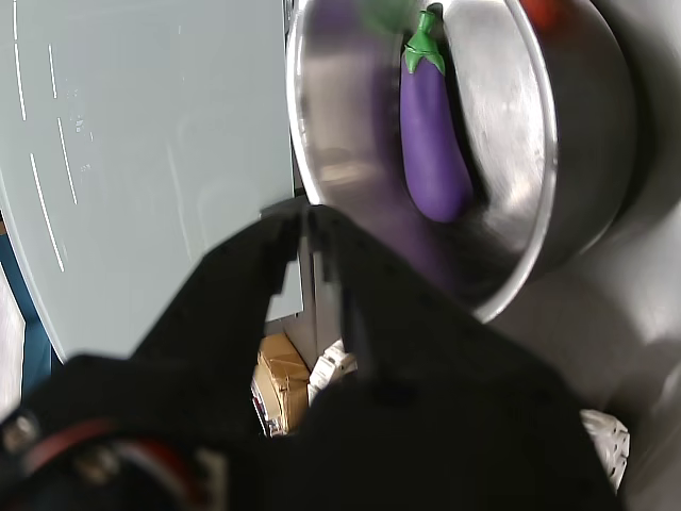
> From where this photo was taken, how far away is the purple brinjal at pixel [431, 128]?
Estimated at 11.2 inches.
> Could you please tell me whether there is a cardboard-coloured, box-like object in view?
Yes, there is one.
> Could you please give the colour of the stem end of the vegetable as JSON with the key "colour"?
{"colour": "green"}
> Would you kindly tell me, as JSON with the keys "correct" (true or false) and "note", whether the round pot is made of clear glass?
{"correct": false, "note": "The round pot is not clear glass; it looks like shiny, silver-coloured metal."}
